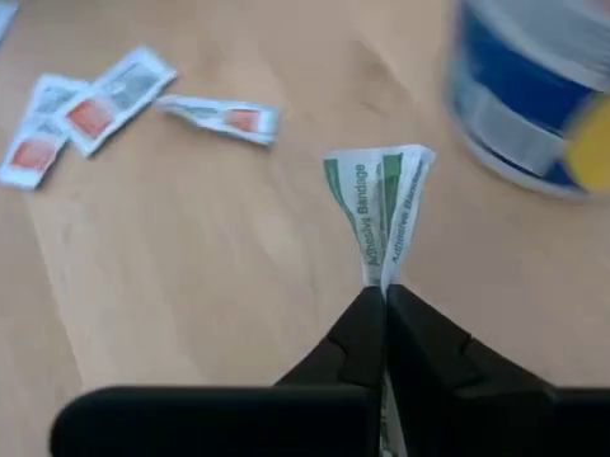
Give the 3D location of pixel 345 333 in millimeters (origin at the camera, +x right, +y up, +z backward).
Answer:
(7, -19, -75)

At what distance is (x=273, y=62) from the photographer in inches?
8.32

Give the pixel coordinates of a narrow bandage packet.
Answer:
(380,217)

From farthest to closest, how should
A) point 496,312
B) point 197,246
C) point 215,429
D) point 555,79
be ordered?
point 197,246 > point 496,312 > point 555,79 > point 215,429

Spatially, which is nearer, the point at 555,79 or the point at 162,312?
the point at 555,79

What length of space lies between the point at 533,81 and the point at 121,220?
0.180 metres

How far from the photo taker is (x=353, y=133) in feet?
0.618

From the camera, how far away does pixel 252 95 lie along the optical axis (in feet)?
0.681

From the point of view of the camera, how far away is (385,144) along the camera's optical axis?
18.4cm

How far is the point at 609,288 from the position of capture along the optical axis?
0.145 metres

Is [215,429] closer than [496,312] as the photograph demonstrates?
Yes

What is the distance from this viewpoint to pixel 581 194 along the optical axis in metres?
0.155

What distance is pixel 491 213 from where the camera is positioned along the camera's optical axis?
0.537ft

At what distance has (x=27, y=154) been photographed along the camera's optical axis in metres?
0.227

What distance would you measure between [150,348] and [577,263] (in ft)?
0.579

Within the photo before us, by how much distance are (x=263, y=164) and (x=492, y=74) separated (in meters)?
0.105

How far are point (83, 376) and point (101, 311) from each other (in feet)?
0.089

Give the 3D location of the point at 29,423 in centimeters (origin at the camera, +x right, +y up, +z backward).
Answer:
(-11.3, -8.1, -17.9)
